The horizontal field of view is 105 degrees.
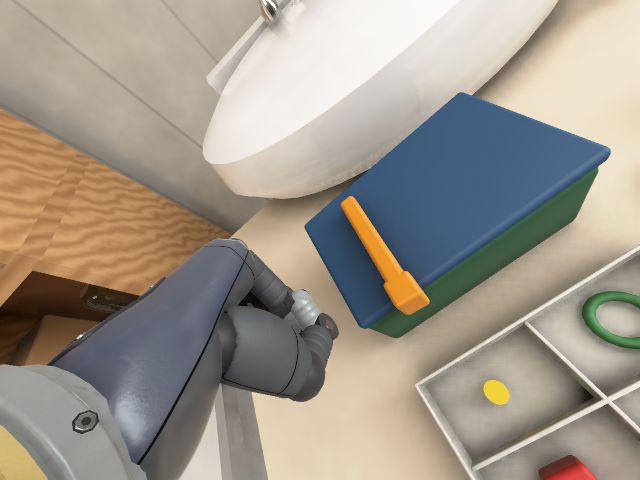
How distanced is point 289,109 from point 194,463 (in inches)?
34.18

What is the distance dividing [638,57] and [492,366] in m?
0.375

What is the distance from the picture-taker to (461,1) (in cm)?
24.7

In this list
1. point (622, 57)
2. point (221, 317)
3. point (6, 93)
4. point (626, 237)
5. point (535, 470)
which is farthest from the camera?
point (6, 93)

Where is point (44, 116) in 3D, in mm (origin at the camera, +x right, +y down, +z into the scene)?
(-789, -354, 705)

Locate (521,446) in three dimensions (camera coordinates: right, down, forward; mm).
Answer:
(148, 152, 182)

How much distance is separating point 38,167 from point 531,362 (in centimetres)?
90.7

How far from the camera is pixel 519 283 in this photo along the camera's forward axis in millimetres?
244

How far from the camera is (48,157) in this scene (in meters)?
0.579

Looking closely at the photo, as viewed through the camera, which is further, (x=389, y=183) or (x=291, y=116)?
(x=291, y=116)

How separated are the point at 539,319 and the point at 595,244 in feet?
0.288

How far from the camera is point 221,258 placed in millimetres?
112

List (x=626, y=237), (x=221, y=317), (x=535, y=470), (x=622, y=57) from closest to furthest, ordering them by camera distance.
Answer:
(x=221, y=317), (x=535, y=470), (x=626, y=237), (x=622, y=57)

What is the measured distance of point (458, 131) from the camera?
0.766 ft

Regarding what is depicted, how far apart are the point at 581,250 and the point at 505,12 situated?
262 millimetres

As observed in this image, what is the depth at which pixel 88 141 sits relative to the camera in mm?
780

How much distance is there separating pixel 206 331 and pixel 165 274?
65.6 centimetres

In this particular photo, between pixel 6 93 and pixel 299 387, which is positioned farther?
pixel 6 93

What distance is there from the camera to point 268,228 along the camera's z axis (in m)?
0.500

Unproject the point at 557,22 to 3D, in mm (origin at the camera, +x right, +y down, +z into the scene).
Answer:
(332, -304, 344)

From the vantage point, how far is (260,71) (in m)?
0.412

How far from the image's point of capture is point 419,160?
24.3 cm
